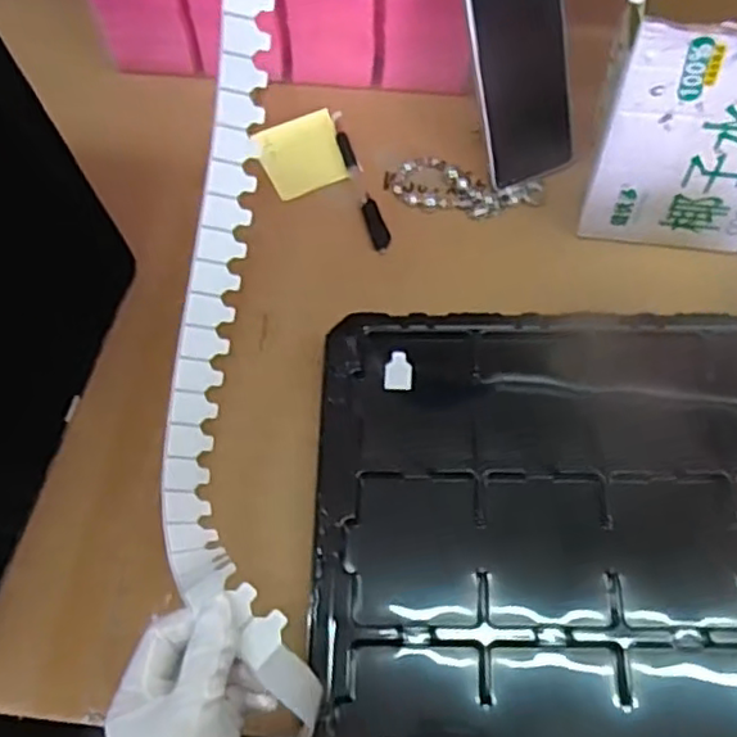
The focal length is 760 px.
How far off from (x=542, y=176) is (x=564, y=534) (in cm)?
30.8

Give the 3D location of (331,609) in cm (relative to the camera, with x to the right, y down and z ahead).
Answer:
(-2.2, 14.8, 47.2)

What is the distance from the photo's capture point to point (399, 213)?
626mm

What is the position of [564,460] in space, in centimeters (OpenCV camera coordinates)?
(13.0, 6.1, 49.8)

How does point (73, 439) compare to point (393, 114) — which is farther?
point (393, 114)

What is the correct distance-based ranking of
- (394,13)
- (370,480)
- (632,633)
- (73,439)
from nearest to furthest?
(632,633)
(370,480)
(73,439)
(394,13)

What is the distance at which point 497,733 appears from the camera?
1.424 feet

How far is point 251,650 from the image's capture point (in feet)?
1.230

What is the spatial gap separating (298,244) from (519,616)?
1.084 ft

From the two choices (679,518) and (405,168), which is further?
(405,168)

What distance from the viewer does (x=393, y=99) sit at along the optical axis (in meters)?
0.681

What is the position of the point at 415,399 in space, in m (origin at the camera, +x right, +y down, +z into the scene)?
(0.033, 0.022, 0.535)

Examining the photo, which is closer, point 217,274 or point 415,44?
point 217,274

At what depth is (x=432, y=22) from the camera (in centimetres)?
61.6

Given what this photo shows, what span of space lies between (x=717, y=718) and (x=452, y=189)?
42.5 cm

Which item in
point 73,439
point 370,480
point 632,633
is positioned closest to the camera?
point 632,633

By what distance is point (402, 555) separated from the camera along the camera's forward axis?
0.485 m

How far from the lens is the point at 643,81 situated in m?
0.463

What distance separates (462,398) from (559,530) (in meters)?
0.110

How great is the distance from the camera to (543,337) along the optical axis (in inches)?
21.09

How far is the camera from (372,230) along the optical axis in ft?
2.041

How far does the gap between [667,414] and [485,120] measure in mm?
266

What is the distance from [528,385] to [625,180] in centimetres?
17.1
